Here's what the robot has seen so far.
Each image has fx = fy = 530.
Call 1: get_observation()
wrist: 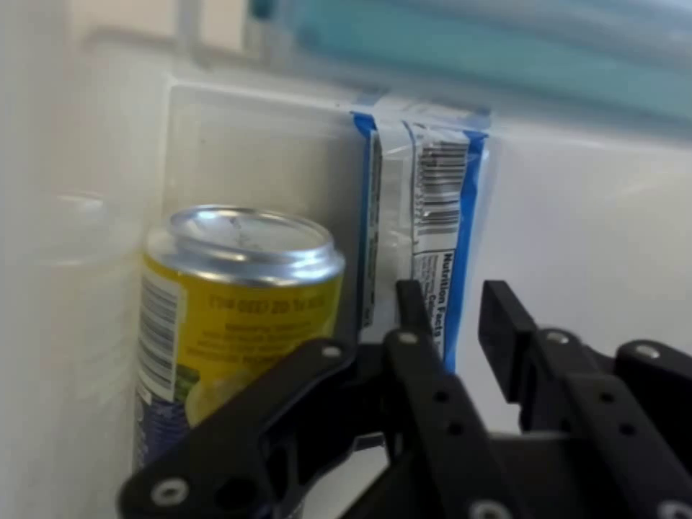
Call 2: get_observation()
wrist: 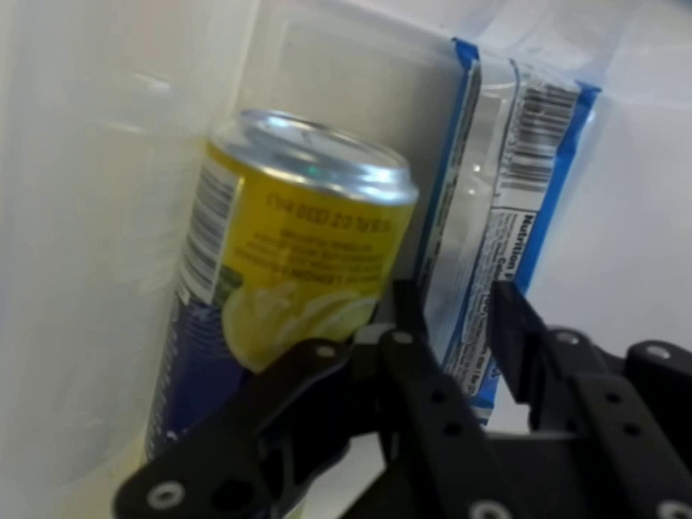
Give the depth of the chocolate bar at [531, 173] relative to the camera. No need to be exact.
17 cm

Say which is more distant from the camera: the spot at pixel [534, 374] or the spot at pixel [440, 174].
the spot at pixel [440, 174]

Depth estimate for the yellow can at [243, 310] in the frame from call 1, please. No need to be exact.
14 cm

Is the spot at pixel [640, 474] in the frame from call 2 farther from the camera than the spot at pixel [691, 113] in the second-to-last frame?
no

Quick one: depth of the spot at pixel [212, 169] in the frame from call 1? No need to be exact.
18 cm

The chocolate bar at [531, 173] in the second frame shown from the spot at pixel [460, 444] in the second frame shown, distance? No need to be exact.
11 cm

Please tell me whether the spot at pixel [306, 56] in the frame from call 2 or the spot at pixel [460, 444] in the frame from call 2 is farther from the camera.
the spot at pixel [306, 56] in the frame from call 2

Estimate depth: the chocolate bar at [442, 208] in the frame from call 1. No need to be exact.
19 cm

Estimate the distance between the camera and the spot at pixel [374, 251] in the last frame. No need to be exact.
13 cm

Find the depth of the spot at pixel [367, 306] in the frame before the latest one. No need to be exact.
19 cm

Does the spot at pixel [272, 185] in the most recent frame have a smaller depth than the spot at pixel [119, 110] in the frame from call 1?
yes

